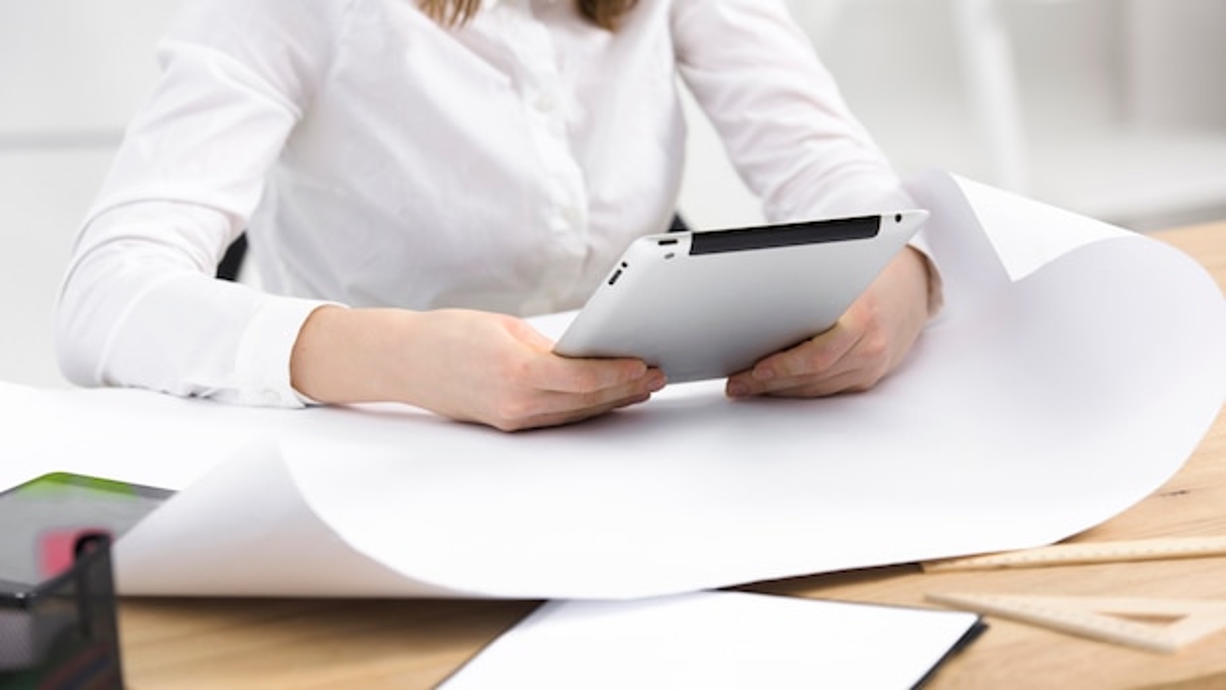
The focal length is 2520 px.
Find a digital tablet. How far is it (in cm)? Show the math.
Location: (731, 293)
Edge pixels: (555, 347), (927, 214)
Size in pixels = √((927 − 555)² + (347 − 214)²) = 395 px
Actual size ≈ 25.0 cm
Depth = focal length × actual size ÷ size in pixels = 2520 × 25.0 ÷ 395 = 159.5 cm
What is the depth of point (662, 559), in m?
1.437
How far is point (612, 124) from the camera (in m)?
2.162
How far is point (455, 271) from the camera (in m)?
2.114
